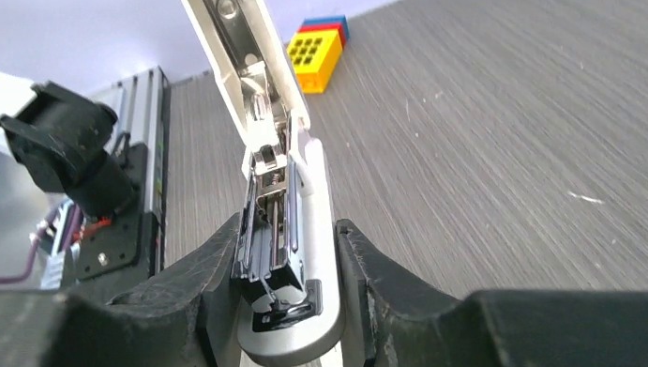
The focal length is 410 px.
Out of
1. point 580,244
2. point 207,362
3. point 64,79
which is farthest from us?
point 64,79

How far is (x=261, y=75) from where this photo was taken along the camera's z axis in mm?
152

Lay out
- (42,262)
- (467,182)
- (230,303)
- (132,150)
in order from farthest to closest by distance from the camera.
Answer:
1. (132,150)
2. (42,262)
3. (467,182)
4. (230,303)

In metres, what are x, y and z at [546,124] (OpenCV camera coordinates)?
(0.212, -0.057, 0.399)

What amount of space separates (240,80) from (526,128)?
337mm

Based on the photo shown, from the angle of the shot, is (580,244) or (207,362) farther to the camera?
(580,244)

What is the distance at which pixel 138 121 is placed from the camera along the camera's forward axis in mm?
584

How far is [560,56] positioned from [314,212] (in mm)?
440

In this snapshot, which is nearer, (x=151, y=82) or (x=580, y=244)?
(x=580, y=244)

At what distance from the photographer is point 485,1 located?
22.36 inches

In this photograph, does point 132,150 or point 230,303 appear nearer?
point 230,303

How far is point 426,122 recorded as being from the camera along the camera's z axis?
0.440 m

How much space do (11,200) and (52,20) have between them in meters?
0.281

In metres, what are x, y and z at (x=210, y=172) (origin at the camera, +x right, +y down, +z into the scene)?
(-0.134, -0.014, 0.473)

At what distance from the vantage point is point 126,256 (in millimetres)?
402

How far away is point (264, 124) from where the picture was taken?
0.149 metres

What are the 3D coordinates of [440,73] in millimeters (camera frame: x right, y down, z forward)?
(137, -131, 488)

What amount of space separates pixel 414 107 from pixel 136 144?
1.200 ft

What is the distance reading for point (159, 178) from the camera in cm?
48.8

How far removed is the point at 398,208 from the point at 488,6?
35.5 centimetres

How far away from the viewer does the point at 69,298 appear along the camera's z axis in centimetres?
3.8

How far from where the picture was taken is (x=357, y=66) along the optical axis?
54.2 centimetres

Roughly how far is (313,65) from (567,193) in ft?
1.025
